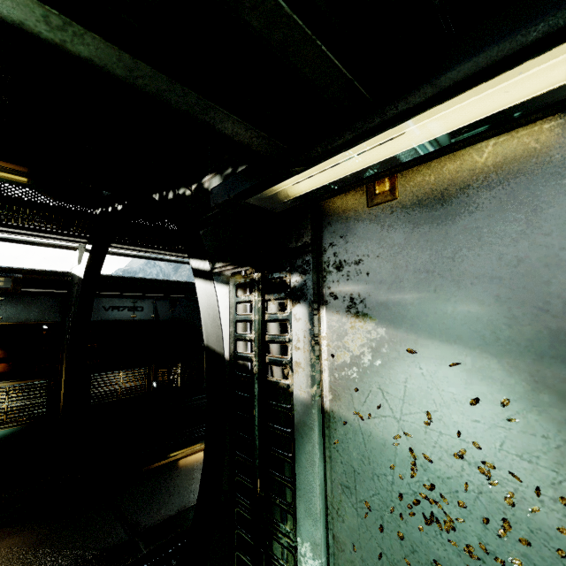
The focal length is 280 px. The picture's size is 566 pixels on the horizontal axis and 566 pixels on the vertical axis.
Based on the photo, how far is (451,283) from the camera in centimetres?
103

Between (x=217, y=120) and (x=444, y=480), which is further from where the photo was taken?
(x=444, y=480)

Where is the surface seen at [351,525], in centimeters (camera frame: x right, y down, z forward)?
(30, 106, 124)

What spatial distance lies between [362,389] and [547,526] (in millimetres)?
641

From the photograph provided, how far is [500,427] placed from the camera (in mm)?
902

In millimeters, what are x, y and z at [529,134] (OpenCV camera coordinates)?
(787, -473, 904)

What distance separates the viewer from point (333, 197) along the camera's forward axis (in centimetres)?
143

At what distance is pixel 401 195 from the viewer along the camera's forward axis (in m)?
1.18

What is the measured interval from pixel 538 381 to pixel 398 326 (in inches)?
17.3

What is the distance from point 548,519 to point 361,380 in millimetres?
654

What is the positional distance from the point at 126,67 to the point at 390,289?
44.6 inches

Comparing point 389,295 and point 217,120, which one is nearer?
point 217,120

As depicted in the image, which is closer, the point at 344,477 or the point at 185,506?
the point at 344,477

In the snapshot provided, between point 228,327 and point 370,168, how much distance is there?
1308mm

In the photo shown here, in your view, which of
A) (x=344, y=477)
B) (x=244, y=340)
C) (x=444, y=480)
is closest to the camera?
(x=444, y=480)

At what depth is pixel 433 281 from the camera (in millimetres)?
1071

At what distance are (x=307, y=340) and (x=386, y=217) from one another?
0.70 metres

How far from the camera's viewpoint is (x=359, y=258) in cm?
130

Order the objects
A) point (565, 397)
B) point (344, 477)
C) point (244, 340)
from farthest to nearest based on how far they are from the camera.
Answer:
point (244, 340), point (344, 477), point (565, 397)

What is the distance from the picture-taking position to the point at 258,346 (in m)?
1.75

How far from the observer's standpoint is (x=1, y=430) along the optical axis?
5.50m

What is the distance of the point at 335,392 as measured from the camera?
134cm

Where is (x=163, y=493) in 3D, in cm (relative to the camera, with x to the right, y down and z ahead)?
(-175, 306, 412)
